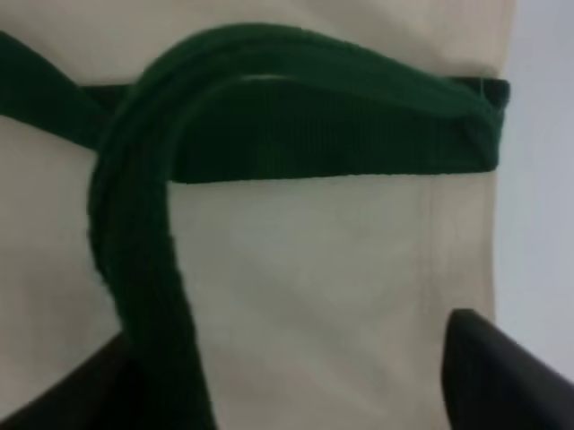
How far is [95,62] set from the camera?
0.244m

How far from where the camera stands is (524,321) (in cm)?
32.1

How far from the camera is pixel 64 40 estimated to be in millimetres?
240

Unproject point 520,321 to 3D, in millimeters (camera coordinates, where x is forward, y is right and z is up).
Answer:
(321, 136, -64)

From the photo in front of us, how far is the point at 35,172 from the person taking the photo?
0.253 metres

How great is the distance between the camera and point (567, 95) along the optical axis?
0.989 ft

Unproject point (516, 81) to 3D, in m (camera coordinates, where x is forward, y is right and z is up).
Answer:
(0.294, 0.122, 0.070)

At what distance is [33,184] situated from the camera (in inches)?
10.01

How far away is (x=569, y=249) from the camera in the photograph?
1.040ft

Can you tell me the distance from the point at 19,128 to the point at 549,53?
270mm

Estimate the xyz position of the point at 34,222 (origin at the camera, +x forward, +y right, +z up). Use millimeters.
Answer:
(258, -118, -5)

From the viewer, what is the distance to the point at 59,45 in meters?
0.240

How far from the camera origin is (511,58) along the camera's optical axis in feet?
0.954

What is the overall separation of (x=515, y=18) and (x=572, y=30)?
0.035 metres
